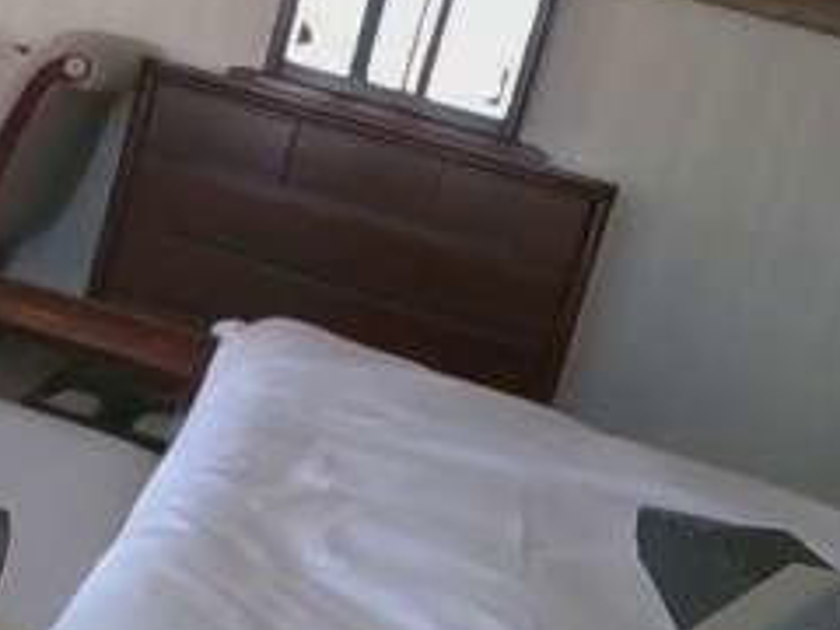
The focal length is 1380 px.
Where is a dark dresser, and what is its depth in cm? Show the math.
Location: (435, 246)
Endpoints: (121, 173), (583, 288)
Apparent size = √((583 - 121)² + (288 - 173)²) = 476 px
True size ≈ 113.5 cm
Depth = focal length · true size / apparent size = 1380 · 113.5 / 476 = 329.1 cm
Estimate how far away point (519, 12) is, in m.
3.63
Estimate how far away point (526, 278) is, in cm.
325.5
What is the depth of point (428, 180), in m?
3.26
